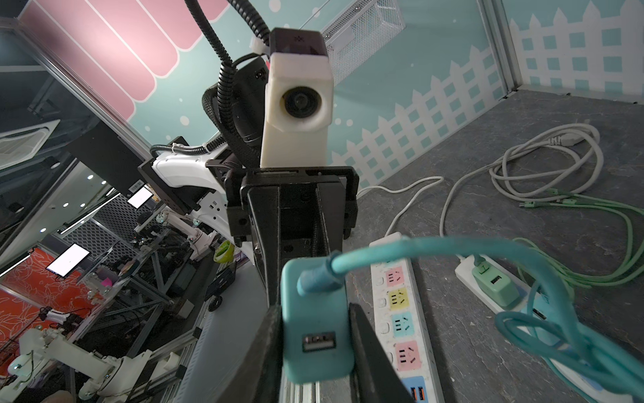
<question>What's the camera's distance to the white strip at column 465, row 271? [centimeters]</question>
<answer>35.6 cm</answer>
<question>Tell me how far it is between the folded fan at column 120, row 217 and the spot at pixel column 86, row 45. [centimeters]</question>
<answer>not in this picture</answer>
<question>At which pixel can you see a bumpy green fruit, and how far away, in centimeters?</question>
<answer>not found</answer>
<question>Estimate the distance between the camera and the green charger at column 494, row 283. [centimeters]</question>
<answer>28.1 cm</answer>
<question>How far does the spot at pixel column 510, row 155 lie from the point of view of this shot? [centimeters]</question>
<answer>47.0 cm</answer>
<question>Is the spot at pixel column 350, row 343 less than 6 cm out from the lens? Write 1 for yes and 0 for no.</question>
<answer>0</answer>
